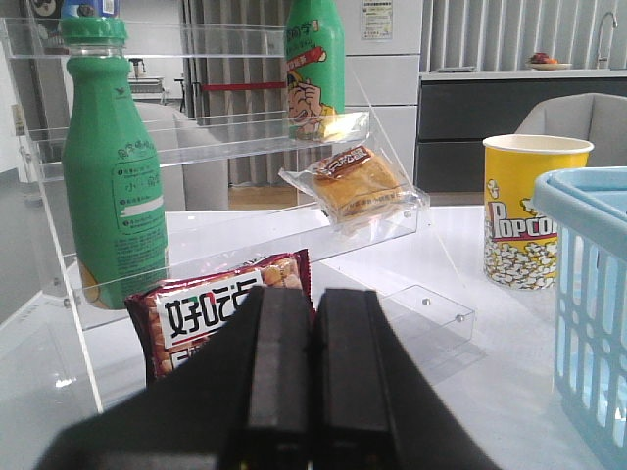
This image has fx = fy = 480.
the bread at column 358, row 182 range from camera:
48.5 cm
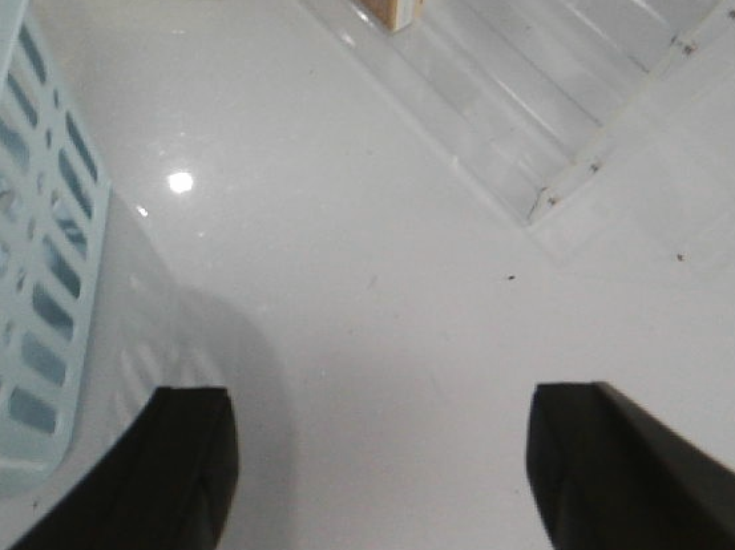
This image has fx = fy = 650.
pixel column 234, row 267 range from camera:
33.6 cm
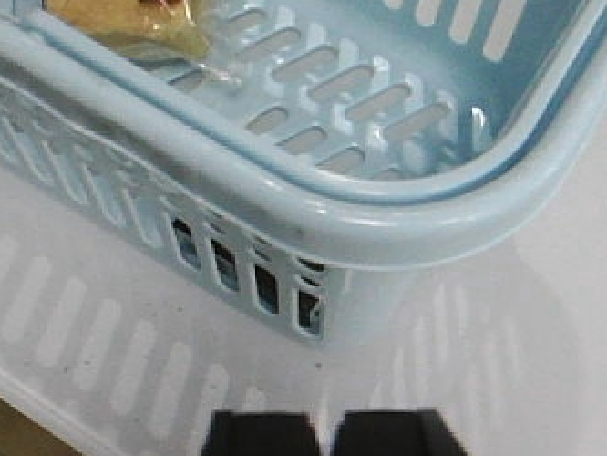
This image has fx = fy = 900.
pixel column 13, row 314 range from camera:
39.7 cm
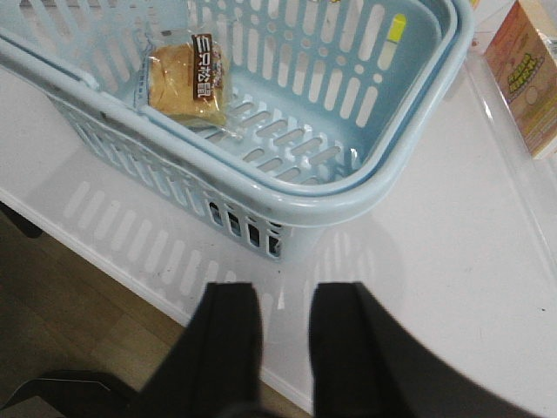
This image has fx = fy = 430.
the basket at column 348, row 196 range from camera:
22.0 cm
